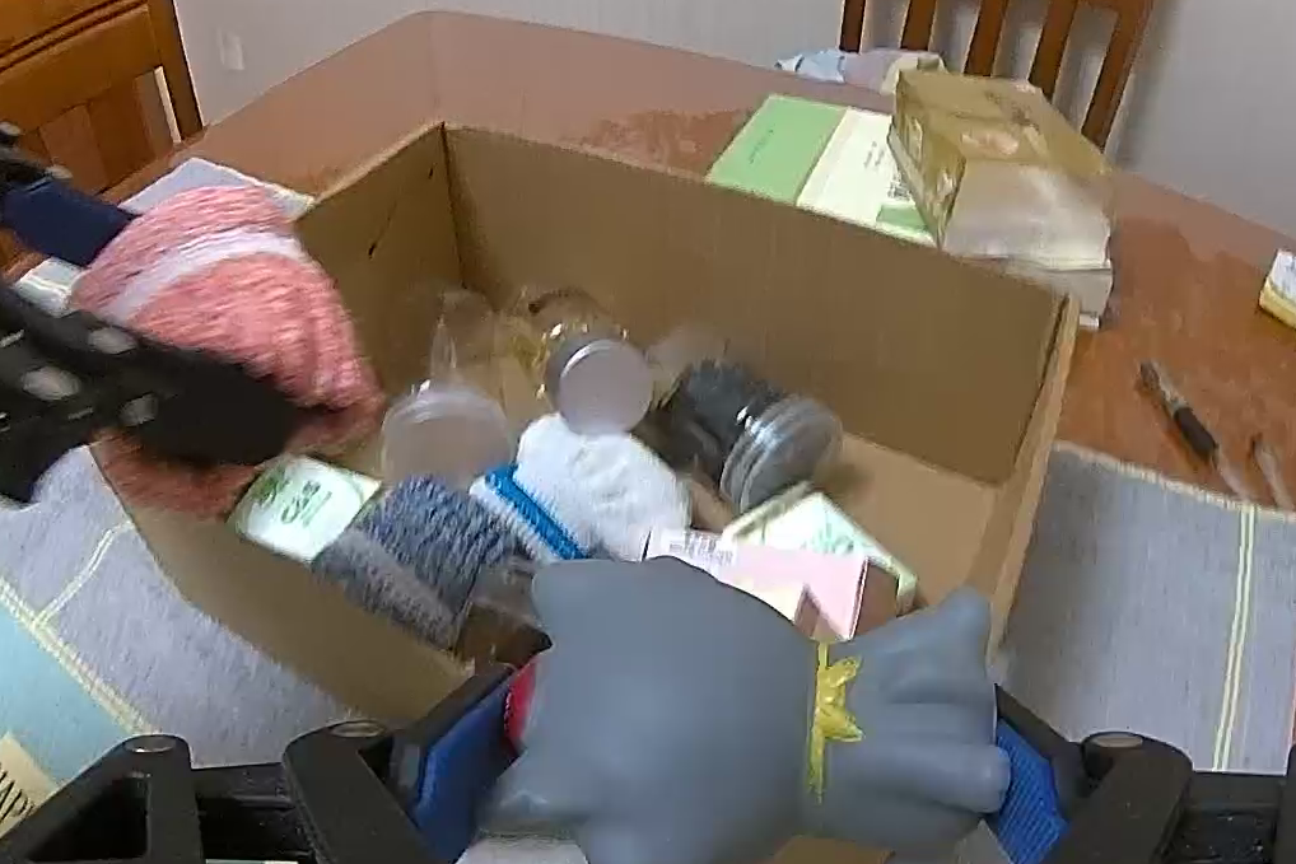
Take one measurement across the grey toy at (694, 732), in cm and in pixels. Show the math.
Actual size ≈ 6.0 cm
Edges: (525, 714), (1008, 767)
Size in the image = √((1008 − 525)² + (767 − 714)²) = 486 px
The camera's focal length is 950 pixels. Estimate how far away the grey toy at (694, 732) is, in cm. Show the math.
Distance = focal length × actual size ÷ size in the image = 950 × 6.0 ÷ 486 = 11.7 cm
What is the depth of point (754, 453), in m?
0.348
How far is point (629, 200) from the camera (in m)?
0.376
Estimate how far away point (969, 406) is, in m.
0.373
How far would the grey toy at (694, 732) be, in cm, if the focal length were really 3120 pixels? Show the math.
Distance = focal length × actual size ÷ size in the image = 3120 × 6.0 ÷ 486 = 38.5 cm
